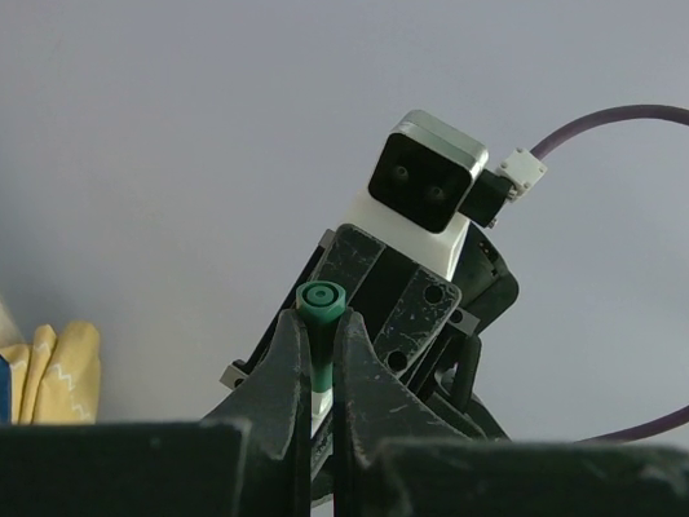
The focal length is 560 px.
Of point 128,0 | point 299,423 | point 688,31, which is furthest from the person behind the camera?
point 688,31

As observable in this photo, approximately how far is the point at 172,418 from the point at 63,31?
48.8 centimetres

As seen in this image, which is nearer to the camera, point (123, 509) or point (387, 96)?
point (123, 509)

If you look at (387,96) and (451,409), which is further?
(387,96)

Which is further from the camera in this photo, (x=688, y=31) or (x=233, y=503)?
(x=688, y=31)

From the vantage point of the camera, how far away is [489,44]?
0.689 metres

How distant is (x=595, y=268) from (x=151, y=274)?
0.553 m

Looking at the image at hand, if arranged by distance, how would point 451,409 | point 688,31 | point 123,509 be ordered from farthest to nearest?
point 688,31 > point 451,409 > point 123,509

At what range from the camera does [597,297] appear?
716 millimetres

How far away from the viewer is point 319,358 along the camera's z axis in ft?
0.347

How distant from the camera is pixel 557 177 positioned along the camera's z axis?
2.295ft

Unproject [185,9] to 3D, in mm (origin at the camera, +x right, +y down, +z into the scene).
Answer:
(-191, -298, 656)

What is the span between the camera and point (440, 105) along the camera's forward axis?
0.691 meters

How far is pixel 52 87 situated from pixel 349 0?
1.222 feet

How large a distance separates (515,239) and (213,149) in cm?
38.7

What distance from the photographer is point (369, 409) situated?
0.083 meters

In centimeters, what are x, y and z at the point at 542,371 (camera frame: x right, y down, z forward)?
(25.0, 14.3, 71.9)

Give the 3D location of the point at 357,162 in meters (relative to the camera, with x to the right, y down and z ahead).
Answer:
(0.015, -0.119, 0.689)

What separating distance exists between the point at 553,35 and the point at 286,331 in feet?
2.290

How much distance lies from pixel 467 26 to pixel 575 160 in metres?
0.213

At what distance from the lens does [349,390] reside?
0.090 meters

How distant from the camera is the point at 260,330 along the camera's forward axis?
2.284 ft

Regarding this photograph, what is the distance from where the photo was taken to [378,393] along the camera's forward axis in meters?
0.090
